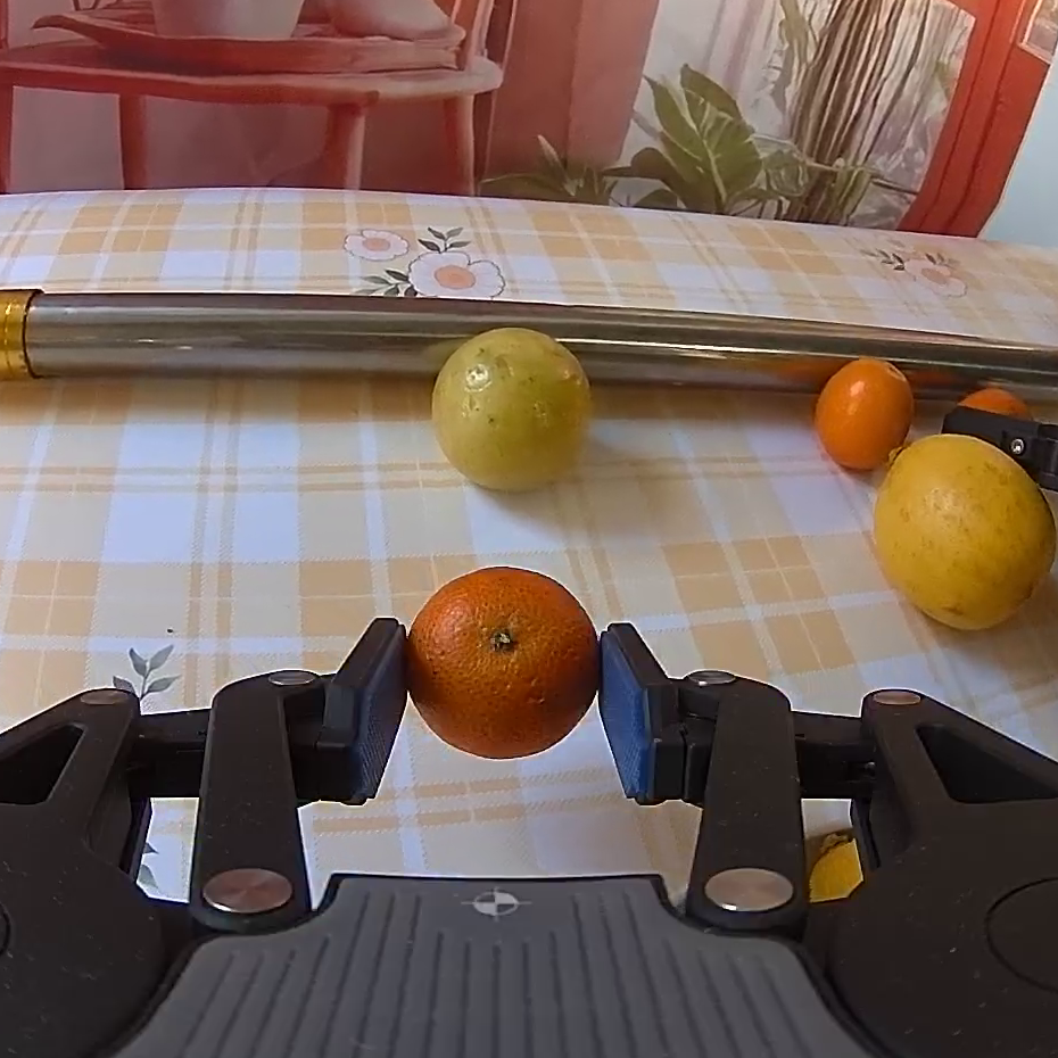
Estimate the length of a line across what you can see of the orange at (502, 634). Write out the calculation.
Actual size ≈ 3.1 cm
Edges: (502, 567), (502, 759)
Size in pixels = 759 - 567 = 192 px
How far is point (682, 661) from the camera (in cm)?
21.0
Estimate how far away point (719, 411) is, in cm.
28.4
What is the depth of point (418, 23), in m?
0.566
